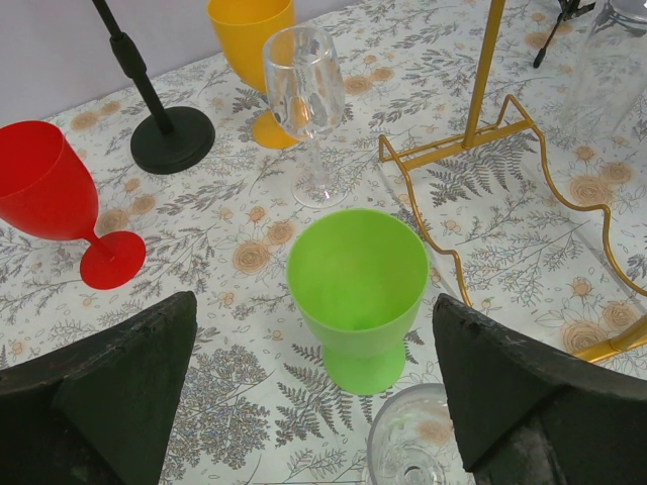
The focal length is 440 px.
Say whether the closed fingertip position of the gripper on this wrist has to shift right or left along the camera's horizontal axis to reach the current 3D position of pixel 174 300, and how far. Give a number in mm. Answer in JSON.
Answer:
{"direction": "left", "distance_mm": 41}

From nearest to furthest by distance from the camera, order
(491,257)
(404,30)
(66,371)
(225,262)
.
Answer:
1. (66,371)
2. (491,257)
3. (225,262)
4. (404,30)

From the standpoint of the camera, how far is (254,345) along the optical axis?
40.9 centimetres

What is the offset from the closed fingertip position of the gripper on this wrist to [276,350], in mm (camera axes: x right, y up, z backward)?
(-40, -80, -255)

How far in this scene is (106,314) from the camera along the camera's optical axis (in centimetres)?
44.3

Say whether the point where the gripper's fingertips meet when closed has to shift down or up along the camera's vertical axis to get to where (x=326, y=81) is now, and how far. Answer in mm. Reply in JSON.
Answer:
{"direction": "up", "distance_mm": 152}

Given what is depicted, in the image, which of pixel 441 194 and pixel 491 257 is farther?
pixel 441 194

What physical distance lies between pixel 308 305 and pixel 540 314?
0.238 metres

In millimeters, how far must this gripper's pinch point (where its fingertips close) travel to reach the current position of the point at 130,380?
66

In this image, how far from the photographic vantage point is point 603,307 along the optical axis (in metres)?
0.394

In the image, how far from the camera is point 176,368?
0.419ft

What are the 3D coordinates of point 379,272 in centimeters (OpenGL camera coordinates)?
(4.0, -2.1, -31.0)

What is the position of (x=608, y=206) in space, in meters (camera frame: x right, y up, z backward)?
(0.295, 0.037, -0.450)

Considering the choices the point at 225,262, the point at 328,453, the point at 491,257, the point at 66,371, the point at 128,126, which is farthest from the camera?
the point at 128,126

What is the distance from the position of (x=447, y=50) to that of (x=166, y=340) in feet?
2.012

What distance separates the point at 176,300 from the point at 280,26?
14.13 inches

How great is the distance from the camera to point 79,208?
1.216ft

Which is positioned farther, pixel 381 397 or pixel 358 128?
pixel 358 128

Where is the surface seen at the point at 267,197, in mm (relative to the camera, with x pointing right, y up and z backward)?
(-65, 52, -503)

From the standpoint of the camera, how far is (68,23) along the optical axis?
1.800ft

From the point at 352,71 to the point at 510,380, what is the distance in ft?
1.913

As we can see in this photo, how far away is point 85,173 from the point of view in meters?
0.371

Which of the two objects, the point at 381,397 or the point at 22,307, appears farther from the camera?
the point at 22,307

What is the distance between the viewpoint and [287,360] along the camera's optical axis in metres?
0.399

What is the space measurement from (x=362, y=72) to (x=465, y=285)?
34.4cm

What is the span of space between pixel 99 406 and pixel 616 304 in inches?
17.32

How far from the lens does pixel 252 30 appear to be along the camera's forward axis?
40.5 cm
